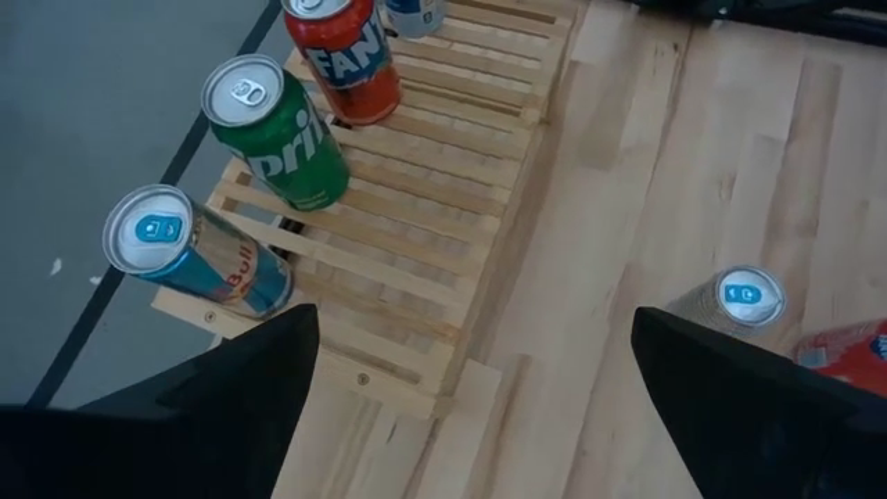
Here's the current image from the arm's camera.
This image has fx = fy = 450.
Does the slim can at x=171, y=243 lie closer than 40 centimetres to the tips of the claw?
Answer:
Yes.
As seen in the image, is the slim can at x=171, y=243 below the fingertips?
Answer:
No.
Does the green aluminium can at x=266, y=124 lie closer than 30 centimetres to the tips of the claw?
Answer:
Yes.
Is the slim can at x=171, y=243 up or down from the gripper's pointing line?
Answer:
Down.
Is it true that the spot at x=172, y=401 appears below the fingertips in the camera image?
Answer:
Yes.
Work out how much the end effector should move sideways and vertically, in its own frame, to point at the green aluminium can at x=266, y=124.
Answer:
Left 12.1 centimetres; up 3.7 centimetres.
